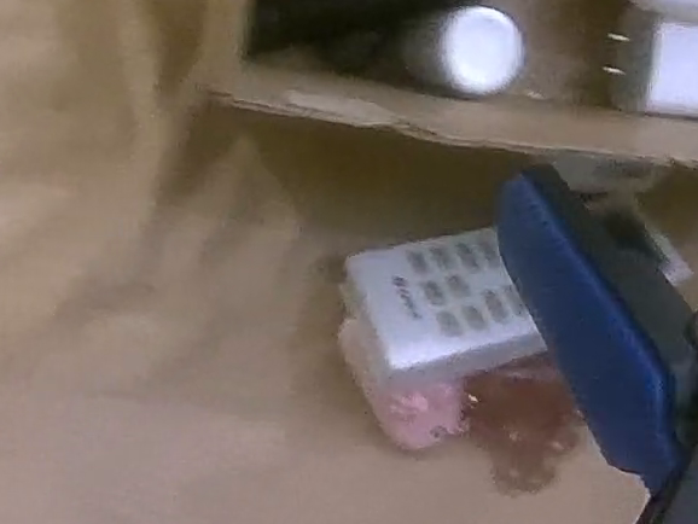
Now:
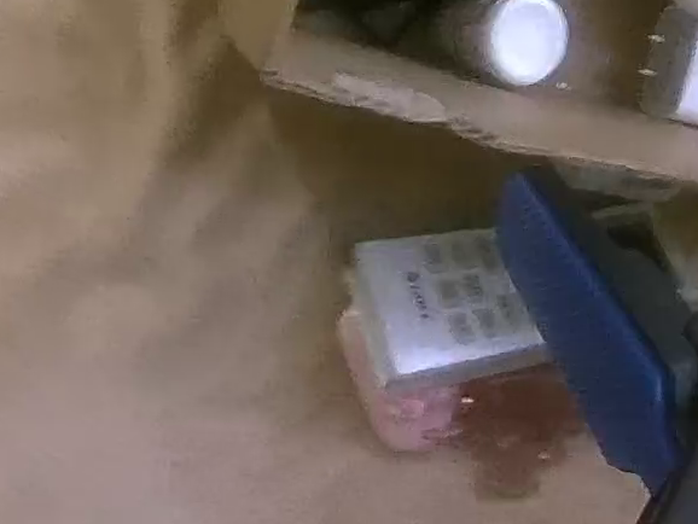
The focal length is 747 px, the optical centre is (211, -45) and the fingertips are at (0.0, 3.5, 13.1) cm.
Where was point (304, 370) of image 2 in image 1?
[308, 378]
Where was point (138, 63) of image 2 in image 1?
[127, 111]
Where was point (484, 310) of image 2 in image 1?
[471, 305]
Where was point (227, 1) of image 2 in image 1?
[204, 49]
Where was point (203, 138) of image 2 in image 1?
[194, 173]
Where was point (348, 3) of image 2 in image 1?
[314, 37]
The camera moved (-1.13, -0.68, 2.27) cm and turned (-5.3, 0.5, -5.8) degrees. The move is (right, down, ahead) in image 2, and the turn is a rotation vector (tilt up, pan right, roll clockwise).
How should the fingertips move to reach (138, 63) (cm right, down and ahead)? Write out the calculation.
Same point in image 1: (127, 111)
Lens distortion: small
Corrected for the turn = (127, 111) rotated by (5.3, -0.5, 5.8) degrees = (110, 31)
Disparity in y = 31 - 63 = -32 px
Pixels from centre = 31 - (-45) = 76 px
Depth = (focal length * move down - pixels from centre * move ahead) / disparity = (747 * (-0.68) - 76 * 2.27) / (-32) = (-507.96 - 172.52) / (-32) = -680.48 / (-32) = 21.3 cm
Right of the camera = (x - centre x) * depth / focal length = (138 - 211) * 21.3 / 747 = -2.1 cm
Down from the camera = (y - centre y) * depth / focal length = (63 - (-45)) * 21.3 / 747 = 3.1 cm
From the fingertips = (right, down, depth) - fingertips = (-2.1, 3.1, 21.3) - (0.0, 3.5, 13.1) = (-2.1, -0.4, 8.2) cm
Is that point where the fingertips would close? no
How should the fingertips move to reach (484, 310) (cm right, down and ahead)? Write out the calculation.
Same point in image 1: (471, 305)
Lens distortion: too large to triangulate
Depth by eye ~ 18.2 cm
Right of the camera ~ 7.7 cm
Down from the camera ~ 10.0 cm
From the fingertips = (right, down, depth) - fingertips = (7.7, 10.0, 18.2) - (0.0, 3.5, 13.1) = (7.7, 6.5, 5.1) cm
Is that point where the fingertips would close? no
